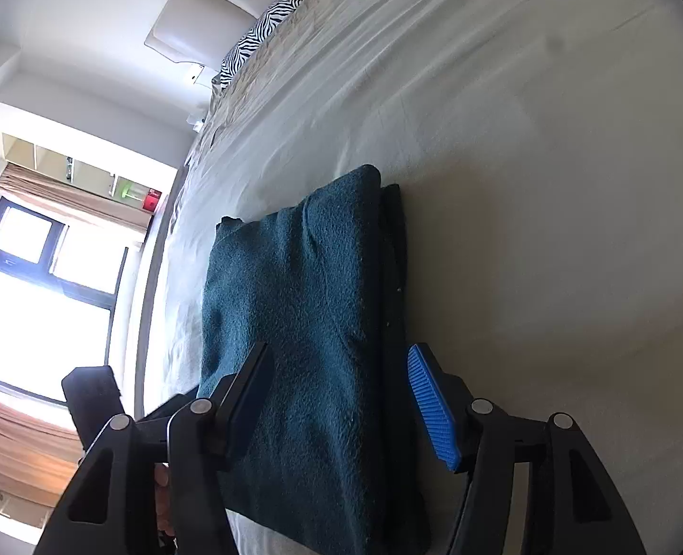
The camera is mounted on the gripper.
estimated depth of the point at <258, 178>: 47.3 cm
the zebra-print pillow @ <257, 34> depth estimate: 103.8 cm
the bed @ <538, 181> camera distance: 15.3 cm
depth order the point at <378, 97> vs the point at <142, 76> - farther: the point at <142, 76>
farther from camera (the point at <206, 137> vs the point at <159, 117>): the point at <159, 117>
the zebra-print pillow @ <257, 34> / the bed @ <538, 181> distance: 153.7 cm
